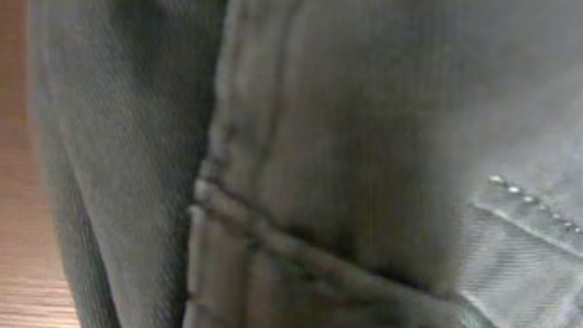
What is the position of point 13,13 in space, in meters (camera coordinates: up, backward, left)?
(0.048, -0.188, 0.090)

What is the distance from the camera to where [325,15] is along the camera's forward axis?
0.448ft

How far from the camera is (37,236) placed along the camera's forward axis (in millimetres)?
206

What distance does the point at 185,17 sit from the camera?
0.500 feet

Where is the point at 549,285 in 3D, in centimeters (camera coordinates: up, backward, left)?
(-3.8, -18.2, -7.9)

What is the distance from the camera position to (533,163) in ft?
0.571

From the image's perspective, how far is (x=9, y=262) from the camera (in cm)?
21.0

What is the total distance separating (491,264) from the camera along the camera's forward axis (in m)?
0.184

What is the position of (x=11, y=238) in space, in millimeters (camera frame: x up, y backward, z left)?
(-27, -208, 103)

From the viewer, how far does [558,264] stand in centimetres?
18.0

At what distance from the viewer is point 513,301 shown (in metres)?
0.185

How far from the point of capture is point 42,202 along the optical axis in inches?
7.97
